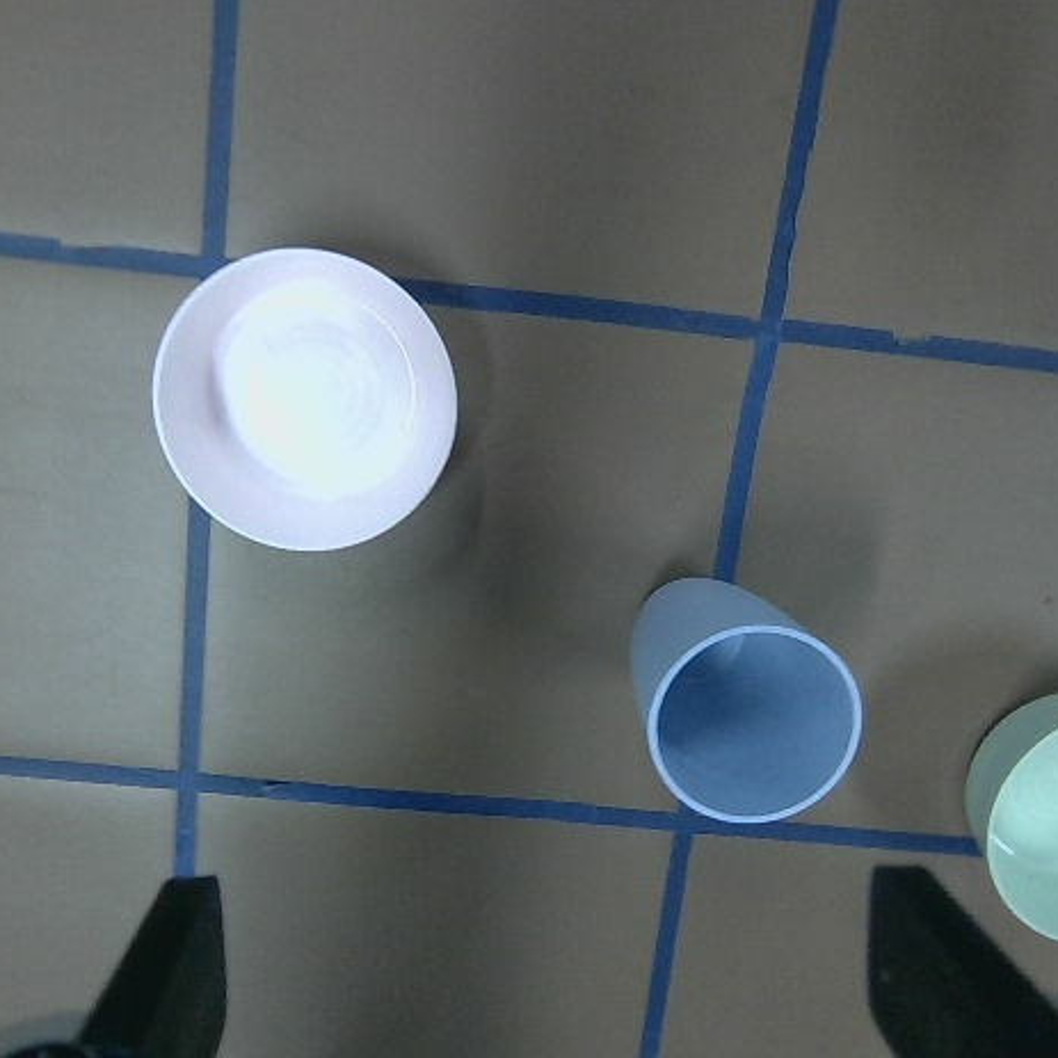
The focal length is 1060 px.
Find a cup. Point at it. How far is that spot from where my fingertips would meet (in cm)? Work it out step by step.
Where the fingertips would meet: at (538, 893), depth ≈ 16.0 cm
Cup: at (752, 704), depth ≈ 45.7 cm
Ahead = object depth − fingertip depth = 45.7 − 16.0 = 29.7 cm
Right of the fingertips ≈ 11.5 cm
Down from the fingertips ≈ 2.7 cm
Distance = √(ahead² + right² + down²) = √(29.7² + 11.5² + 2.7²) = 32.0 cm
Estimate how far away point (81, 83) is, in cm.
44.1
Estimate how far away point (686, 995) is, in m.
0.544
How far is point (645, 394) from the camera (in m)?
0.475
